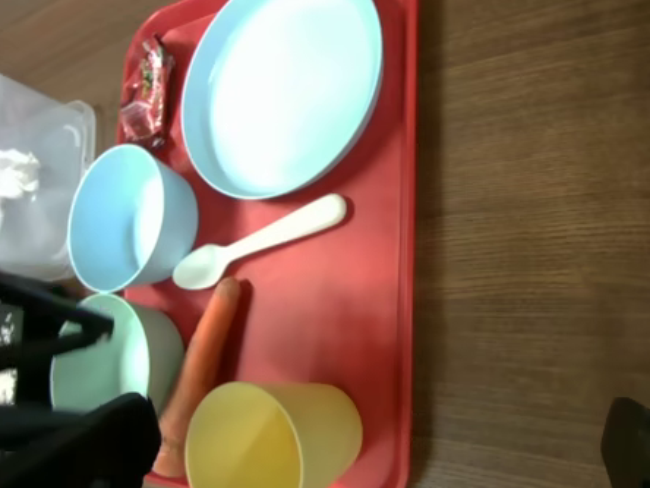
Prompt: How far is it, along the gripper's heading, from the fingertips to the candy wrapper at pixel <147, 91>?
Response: ~14.7 inches

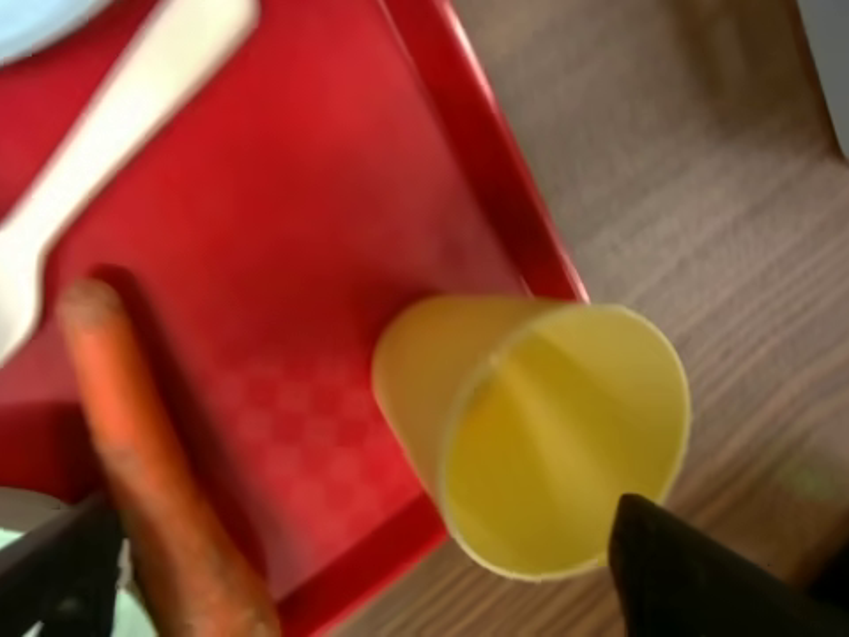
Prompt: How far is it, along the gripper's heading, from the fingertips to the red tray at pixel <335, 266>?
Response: ~4.8 inches

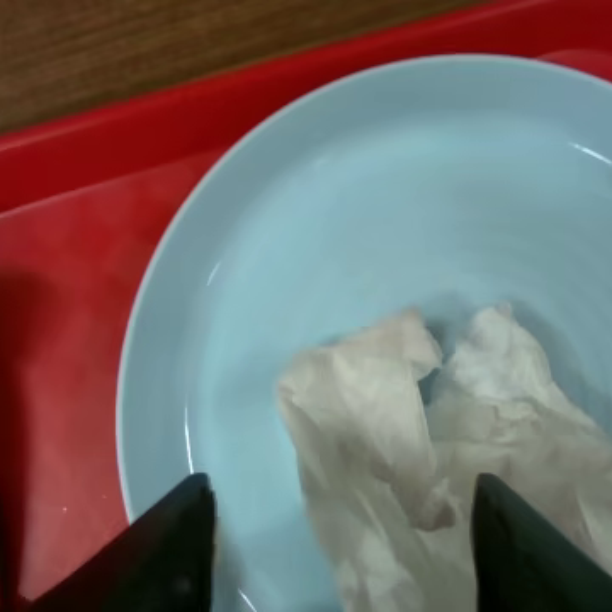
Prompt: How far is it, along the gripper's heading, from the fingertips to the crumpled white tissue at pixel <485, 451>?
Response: ~1.1 inches

